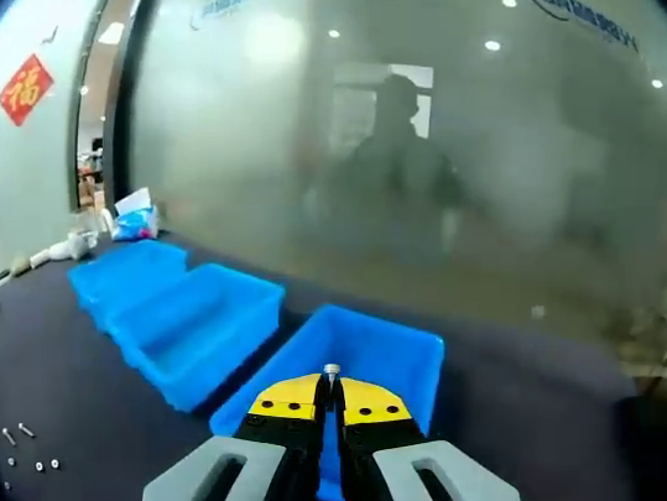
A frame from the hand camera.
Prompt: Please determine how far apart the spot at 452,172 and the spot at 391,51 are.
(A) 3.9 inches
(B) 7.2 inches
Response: B

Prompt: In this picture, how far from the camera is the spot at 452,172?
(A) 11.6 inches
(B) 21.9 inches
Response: A

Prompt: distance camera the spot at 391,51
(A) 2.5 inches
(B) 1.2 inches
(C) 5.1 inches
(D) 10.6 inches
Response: D

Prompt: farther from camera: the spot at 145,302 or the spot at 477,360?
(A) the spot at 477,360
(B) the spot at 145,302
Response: A

